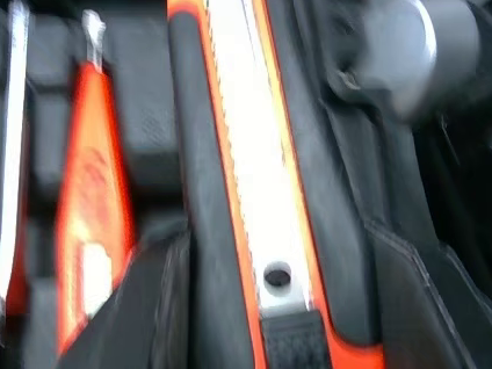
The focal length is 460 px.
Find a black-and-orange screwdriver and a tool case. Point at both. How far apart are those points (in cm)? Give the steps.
Black-and-orange screwdriver: pixel (94, 210), depth ≈ 10.9 cm
Tool case: pixel (457, 291), depth ≈ 6.9 cm
Offset in the image plane ≈ 7.0 cm
Depth offset = 10.9 - 6.9 = 4.0 cm
Total distance = √(offset in the image plane² + depth offset²) = √(7.0² + 4.0²) = 8.1 cm
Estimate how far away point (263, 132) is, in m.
0.104
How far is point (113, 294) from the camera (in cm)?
7.2
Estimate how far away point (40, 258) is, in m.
0.111
